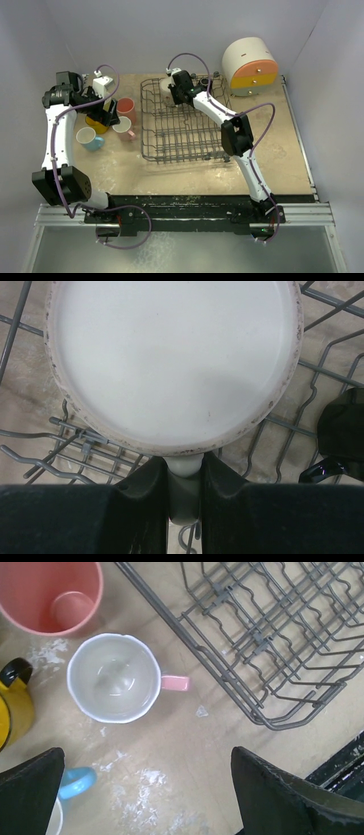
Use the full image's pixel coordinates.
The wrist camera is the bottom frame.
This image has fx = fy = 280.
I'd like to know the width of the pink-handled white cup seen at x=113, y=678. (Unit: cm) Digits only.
8.3
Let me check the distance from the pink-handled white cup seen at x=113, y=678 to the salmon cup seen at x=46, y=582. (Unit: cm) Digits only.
12.9
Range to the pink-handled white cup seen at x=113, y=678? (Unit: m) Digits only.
0.357
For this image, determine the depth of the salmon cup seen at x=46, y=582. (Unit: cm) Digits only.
29.8
